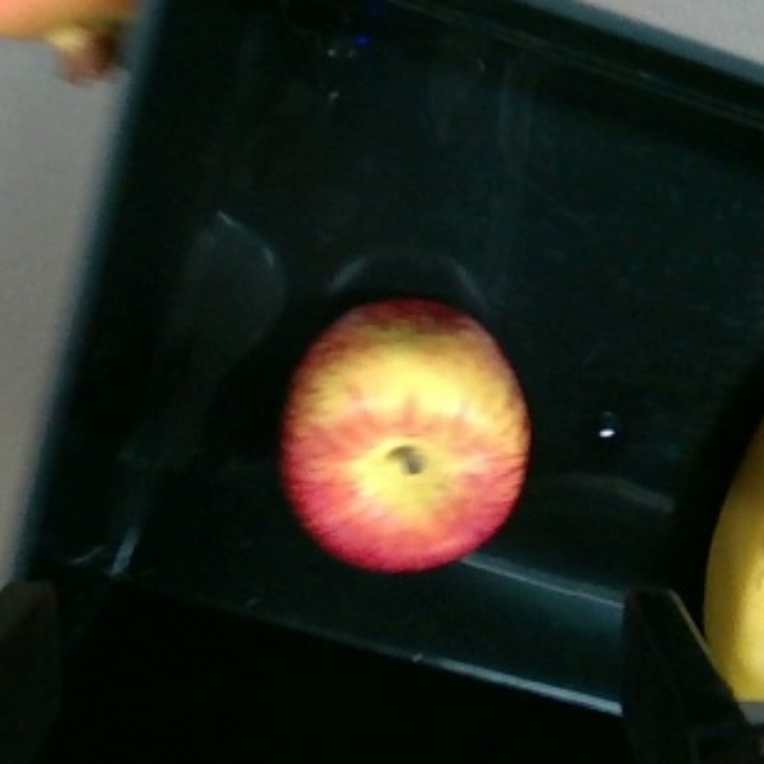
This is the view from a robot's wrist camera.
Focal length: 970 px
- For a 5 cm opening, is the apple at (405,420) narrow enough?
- no
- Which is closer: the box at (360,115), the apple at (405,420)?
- I'd say the apple.
